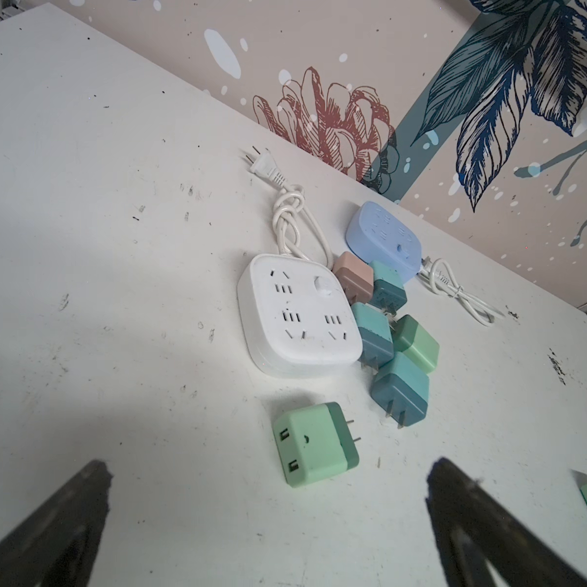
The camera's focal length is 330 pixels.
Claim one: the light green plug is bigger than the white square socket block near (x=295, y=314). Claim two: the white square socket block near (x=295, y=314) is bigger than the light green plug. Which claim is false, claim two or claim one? claim one
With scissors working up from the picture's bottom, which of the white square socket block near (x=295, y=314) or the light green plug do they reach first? the light green plug
